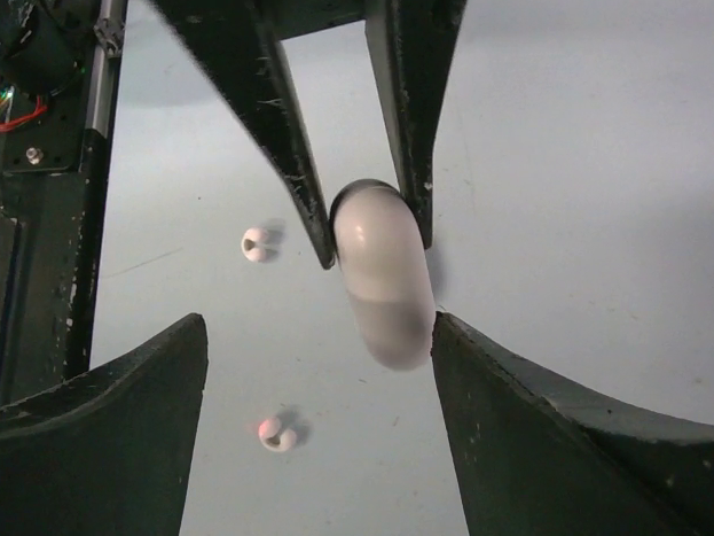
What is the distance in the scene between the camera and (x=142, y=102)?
43.4 cm

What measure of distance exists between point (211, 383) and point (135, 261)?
0.123m

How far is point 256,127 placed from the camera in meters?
0.123

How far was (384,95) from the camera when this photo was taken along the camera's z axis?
0.137 m

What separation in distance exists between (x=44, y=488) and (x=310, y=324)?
1.055 feet

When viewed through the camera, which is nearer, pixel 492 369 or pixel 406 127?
pixel 492 369

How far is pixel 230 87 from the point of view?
0.114 metres

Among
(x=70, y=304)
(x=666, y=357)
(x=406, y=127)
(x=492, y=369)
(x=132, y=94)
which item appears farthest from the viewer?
(x=132, y=94)

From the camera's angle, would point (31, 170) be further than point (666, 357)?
Yes

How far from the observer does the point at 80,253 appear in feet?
1.317

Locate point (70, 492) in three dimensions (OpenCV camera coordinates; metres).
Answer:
(-0.040, 0.032, 0.066)

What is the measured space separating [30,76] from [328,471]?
40.3 cm

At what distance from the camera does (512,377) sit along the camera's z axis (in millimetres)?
97

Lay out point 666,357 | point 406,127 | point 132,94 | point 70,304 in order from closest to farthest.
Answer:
point 406,127
point 666,357
point 70,304
point 132,94

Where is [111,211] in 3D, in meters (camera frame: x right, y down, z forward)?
(-0.213, -0.049, 0.412)

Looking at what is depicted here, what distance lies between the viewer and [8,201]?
0.413m

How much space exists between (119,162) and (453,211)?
0.954 ft

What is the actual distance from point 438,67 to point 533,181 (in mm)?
303

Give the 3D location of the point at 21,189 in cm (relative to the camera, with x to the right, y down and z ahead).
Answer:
(-29.9, -7.0, 41.5)

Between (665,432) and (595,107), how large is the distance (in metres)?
0.406

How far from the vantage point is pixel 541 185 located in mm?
398

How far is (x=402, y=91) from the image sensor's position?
0.406 feet

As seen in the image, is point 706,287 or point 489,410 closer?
point 489,410
